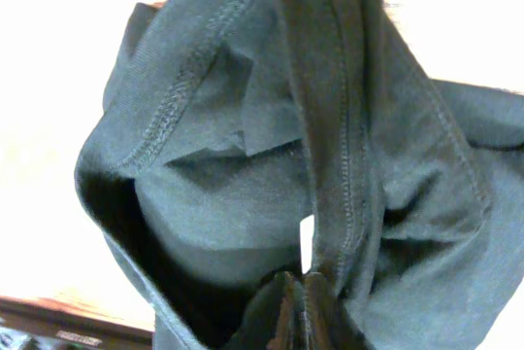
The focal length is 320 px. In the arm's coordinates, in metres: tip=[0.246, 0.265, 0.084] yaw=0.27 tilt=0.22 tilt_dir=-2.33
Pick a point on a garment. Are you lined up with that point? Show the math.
Garment: pixel (279, 121)
Spot straight below the gripper: (312, 226)
Offset right in the image ~ -0.015 m
Offset up in the image ~ 0.035 m
Image right, in the arm's axes = (cos(yaw), sin(yaw)) = (cos(0.27), sin(0.27)) = (0.964, 0.267)
Image up, in the arm's axes = (-sin(yaw), cos(yaw)) = (-0.267, 0.964)
Move = offset right * image right + offset up * image up = -0.015 * (0.964, 0.267) + 0.035 * (-0.267, 0.964) = (-0.024, 0.030) m
Target = tip + move = (0.246, 0.265) + (-0.024, 0.030) = (0.222, 0.295) m
Distance to move = sqrt((-0.024)**2 + 0.030**2) = 0.038 m
Lined up (within 0.02 m)? 0.038 >= 0.02, so no
